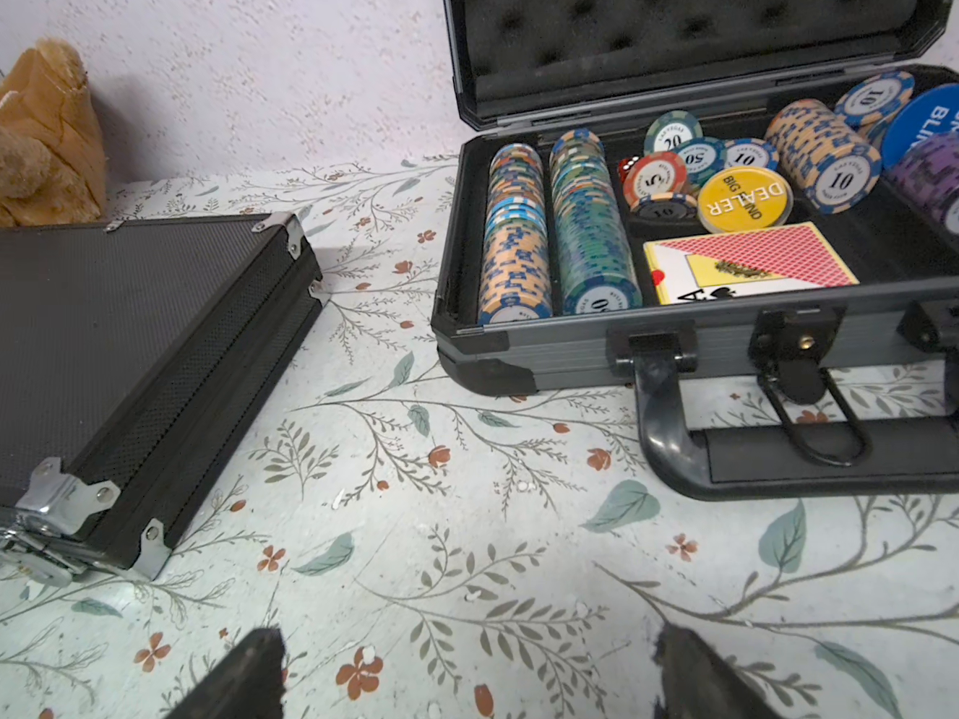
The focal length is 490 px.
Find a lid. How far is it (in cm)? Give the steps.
Pixel: (566, 32)
Opposite edges: (451, 43), (931, 43)
Size in the image = 931 − 451 = 480 px
True size ≈ 32.0 cm
Depth = focal length × true size ÷ size in the image = 490 × 32.0 ÷ 480 = 32.7 cm
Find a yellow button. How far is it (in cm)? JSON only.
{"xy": [745, 197], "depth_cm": 29.0}
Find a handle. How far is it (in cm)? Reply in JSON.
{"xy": [942, 453], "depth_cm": 18.1}
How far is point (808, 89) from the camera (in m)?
0.334
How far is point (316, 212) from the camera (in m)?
0.454
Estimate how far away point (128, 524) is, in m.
0.209
